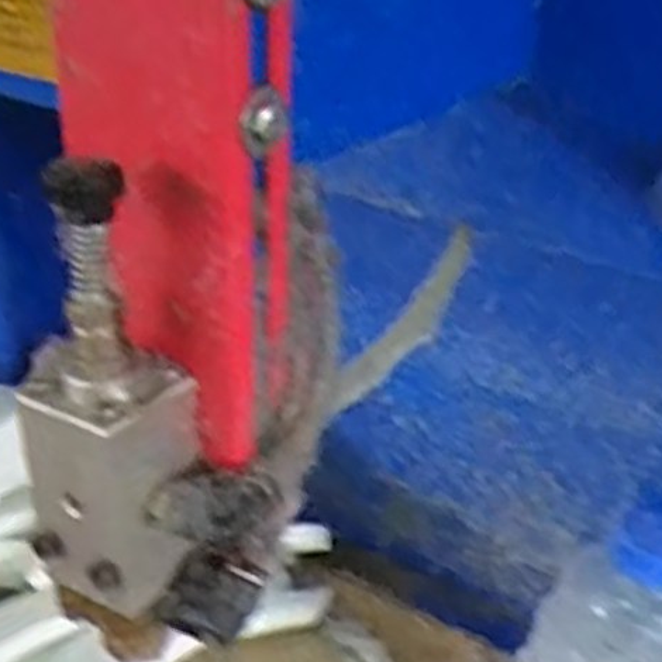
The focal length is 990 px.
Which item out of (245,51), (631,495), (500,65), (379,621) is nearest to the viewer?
(245,51)

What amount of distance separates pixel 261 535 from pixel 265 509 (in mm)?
16

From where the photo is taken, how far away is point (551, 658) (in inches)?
19.03

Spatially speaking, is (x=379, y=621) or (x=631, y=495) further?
(x=379, y=621)

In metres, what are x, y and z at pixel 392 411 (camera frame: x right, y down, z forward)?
(0.039, 0.052, 0.637)

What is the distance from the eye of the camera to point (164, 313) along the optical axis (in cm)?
27.3

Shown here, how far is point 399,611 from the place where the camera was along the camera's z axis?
638 mm

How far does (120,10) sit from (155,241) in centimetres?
6.0

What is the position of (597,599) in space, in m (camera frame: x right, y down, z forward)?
(0.126, 0.127, 0.462)

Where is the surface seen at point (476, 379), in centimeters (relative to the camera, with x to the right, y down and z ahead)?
(8.7, 2.9, 59.1)

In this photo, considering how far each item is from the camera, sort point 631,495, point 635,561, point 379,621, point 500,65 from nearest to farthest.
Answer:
point 500,65 < point 635,561 < point 631,495 < point 379,621

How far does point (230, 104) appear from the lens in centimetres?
24.1

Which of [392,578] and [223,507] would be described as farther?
[392,578]

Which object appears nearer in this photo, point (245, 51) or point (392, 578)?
point (245, 51)

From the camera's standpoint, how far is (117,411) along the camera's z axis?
260 millimetres

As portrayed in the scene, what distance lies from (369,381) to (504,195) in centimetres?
10.9

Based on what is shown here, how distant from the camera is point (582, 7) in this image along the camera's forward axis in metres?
0.388

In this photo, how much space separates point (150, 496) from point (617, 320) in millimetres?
327

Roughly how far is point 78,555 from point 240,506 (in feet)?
0.164

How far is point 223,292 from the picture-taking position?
26.2 centimetres

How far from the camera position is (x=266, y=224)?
26.3 cm

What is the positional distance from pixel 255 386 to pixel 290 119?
0.075 metres

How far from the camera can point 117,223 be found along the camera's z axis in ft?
0.823
